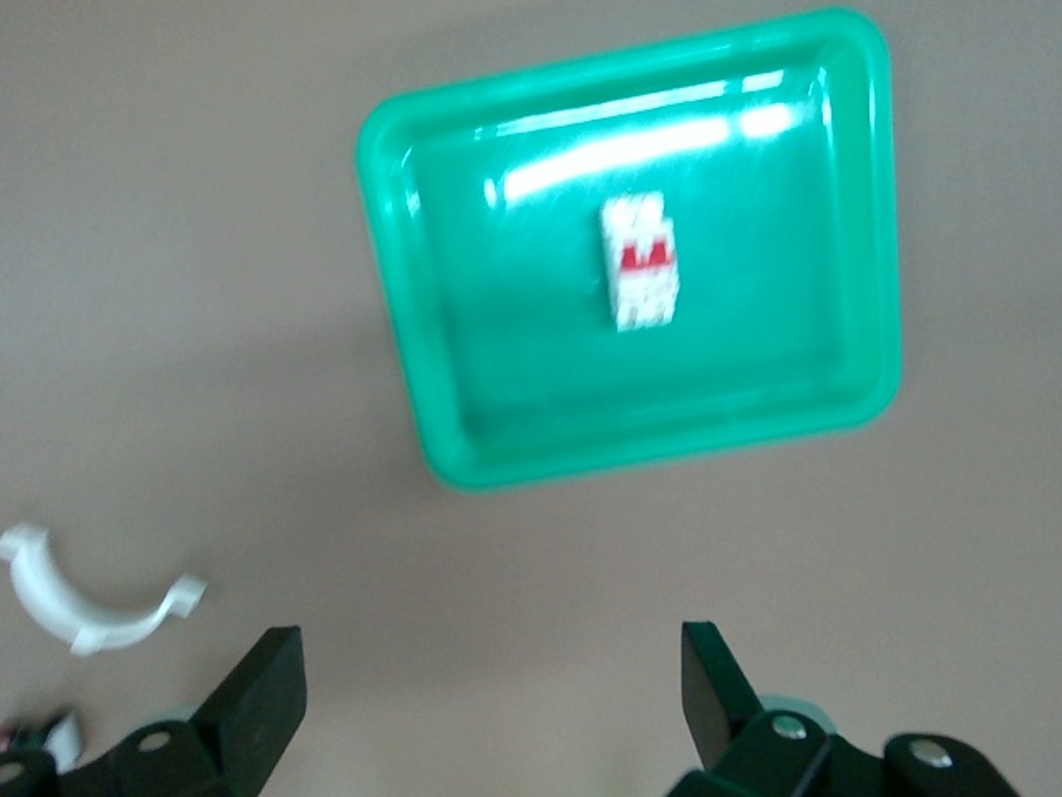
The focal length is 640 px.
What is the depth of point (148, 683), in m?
0.544
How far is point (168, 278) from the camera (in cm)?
45.4
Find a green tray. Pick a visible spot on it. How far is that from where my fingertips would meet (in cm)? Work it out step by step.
Where the fingertips would meet: at (492, 635), depth ≈ 16.4 cm
Green tray: at (757, 125), depth ≈ 42.2 cm
Ahead = object depth − fingertip depth = 42.2 − 16.4 = 25.8 cm
Right of the fingertips ≈ 15.8 cm
Down from the fingertips ≈ -24.2 cm
Total distance = √(ahead² + right² + down²) = √(25.8² + 15.8² + (-24.2)²) = 38.7 cm
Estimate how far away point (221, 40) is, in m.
0.414
